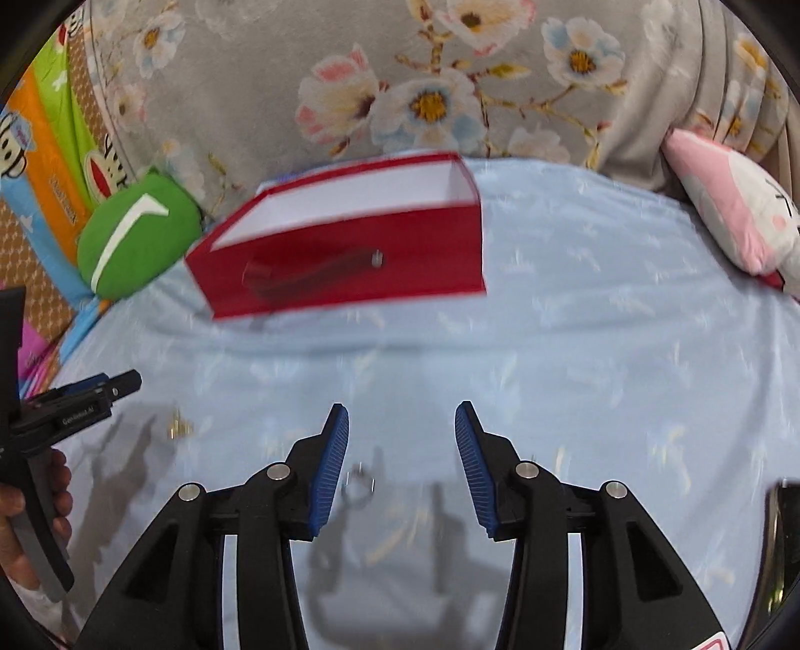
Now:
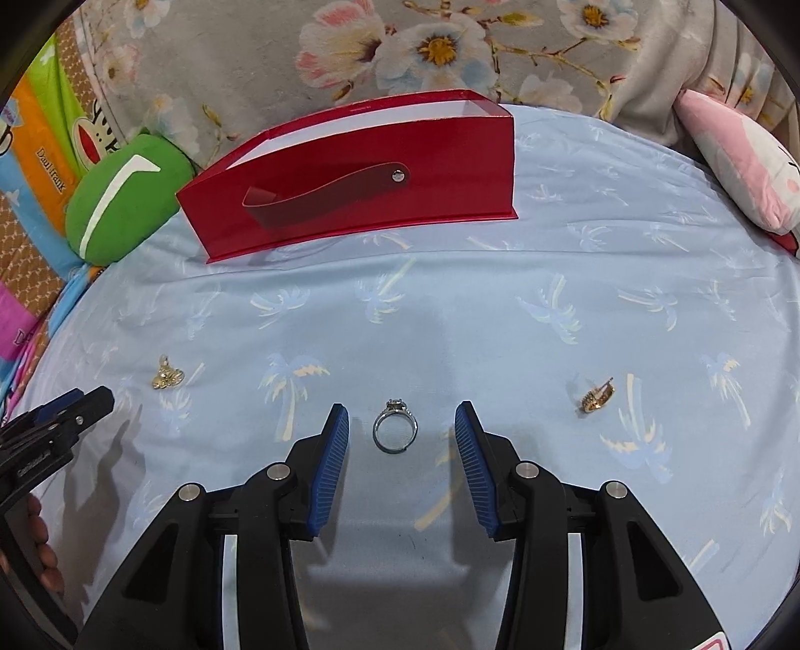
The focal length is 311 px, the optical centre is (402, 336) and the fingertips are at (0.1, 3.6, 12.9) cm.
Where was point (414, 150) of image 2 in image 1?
[391, 237]
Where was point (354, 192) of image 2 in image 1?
[339, 274]
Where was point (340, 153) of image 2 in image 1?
[327, 235]
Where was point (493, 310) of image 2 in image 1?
[448, 391]
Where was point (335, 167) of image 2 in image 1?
[324, 245]
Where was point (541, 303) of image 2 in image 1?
[491, 384]
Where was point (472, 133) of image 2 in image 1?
[442, 221]
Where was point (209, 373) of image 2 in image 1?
[216, 430]
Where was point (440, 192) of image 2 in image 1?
[415, 272]
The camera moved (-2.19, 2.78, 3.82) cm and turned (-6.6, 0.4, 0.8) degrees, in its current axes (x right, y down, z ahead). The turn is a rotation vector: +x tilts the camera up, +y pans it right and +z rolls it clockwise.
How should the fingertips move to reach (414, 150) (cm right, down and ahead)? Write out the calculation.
In image 1: (391, 237)
Lens distortion: too large to triangulate
Depth by eye ≈ 20.8 cm
Right of the camera ≈ 0.9 cm
Down from the camera ≈ -14.3 cm
From the fingertips = (right, down, depth) - fingertips = (0.9, -14.3, 20.8) - (0.1, 3.6, 12.9) = (0.8, -17.9, 7.9) cm
Between the fingers? no
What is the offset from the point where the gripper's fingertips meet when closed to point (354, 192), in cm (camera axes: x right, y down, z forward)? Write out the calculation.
In image 1: (339, 274)
Lens distortion: too large to triangulate
Depth by eye ≈ 22.7 cm
Right of the camera ≈ -3.8 cm
Down from the camera ≈ -11.5 cm
From the fingertips = (right, down, depth) - fingertips = (-3.8, -11.5, 22.7) - (0.1, 3.6, 12.9) = (-3.9, -15.1, 9.8) cm
Between the fingers? no
